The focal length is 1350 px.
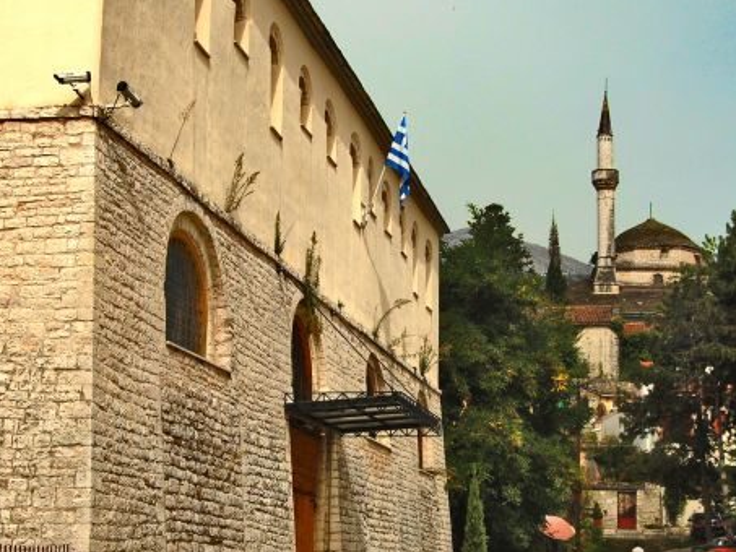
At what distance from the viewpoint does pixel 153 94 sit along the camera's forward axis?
17028mm

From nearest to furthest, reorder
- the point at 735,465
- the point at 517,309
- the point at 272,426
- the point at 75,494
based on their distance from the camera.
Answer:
1. the point at 75,494
2. the point at 272,426
3. the point at 517,309
4. the point at 735,465

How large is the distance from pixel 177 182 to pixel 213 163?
6.09ft

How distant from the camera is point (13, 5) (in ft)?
51.4

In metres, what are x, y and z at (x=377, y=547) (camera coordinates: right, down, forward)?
(0.20, 5.57, 27.72)

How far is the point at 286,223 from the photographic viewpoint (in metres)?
23.0

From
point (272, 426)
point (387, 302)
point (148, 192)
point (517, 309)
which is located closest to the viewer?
point (148, 192)

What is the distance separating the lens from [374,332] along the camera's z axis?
29.7 metres

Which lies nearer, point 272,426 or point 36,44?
point 36,44

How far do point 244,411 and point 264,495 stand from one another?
1.51m

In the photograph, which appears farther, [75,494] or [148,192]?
[148,192]

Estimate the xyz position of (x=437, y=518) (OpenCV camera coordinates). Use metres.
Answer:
(1.85, 6.43, 35.79)

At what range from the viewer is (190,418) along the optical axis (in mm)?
17614

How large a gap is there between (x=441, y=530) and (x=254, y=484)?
55.4ft

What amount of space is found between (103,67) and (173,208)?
2.44 metres

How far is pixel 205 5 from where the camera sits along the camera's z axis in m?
19.2

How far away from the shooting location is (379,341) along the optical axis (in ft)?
98.8

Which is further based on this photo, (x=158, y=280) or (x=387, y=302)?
(x=387, y=302)

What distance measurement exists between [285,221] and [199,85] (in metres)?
4.61

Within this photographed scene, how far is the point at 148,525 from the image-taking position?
15743mm

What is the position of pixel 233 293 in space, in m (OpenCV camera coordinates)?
(-1.94, 0.25, 19.51)

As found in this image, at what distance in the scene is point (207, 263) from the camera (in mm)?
18984

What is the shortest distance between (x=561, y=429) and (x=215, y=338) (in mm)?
32748
